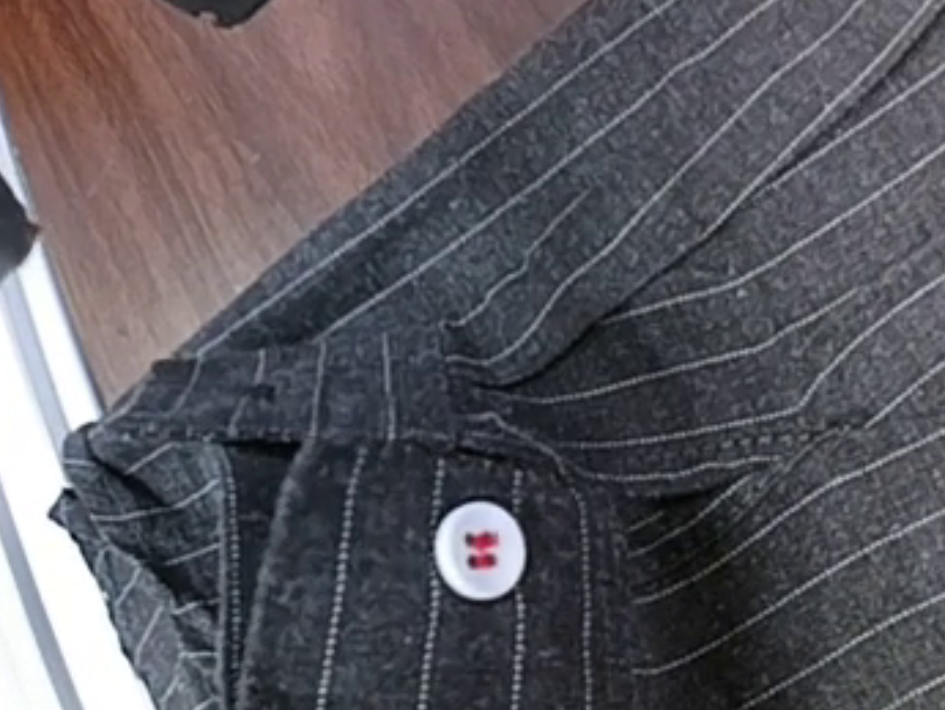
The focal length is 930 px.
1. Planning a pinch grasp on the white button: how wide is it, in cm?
1.0 centimetres
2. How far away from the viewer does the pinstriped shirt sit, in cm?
13.5 centimetres
